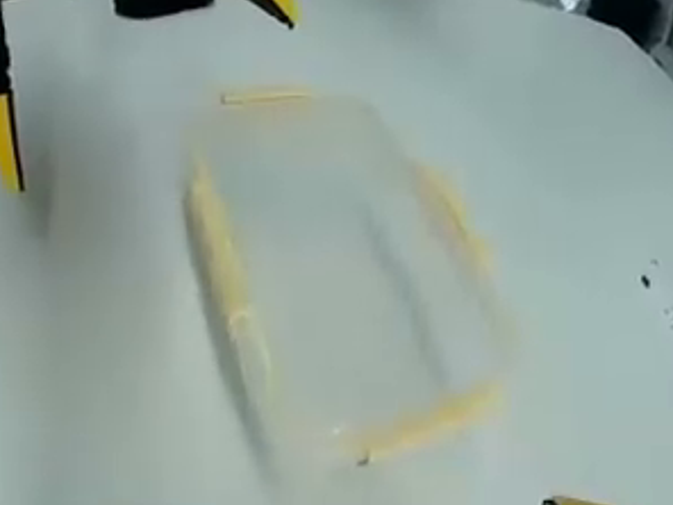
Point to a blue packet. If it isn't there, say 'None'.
None
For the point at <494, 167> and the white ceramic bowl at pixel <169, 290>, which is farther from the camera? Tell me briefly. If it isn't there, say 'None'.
None
Report the depth value at the container at pixel <346, 269>. Tell me briefly. If it isn't there, say 'None'.
Around 0.282 m.
How big is the depth gap between the point at <426, 267> and the point at <148, 321>? Tell me briefly.
My estimate is 0.068 m.
Point to the table. If it isn't there, say 'None'.
<71, 440>
